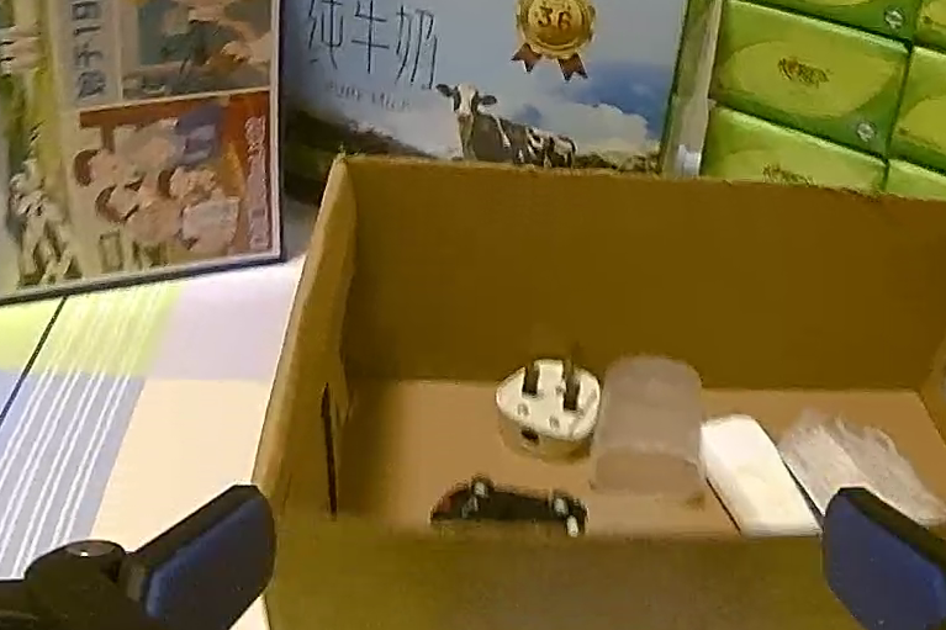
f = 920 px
Which half of the photo, right or left, would you crop off to get rid of the frosted plastic cup?
right
If the robot shifts sideways to the camera's right, does it go away from or toward the frosted plastic cup?
toward
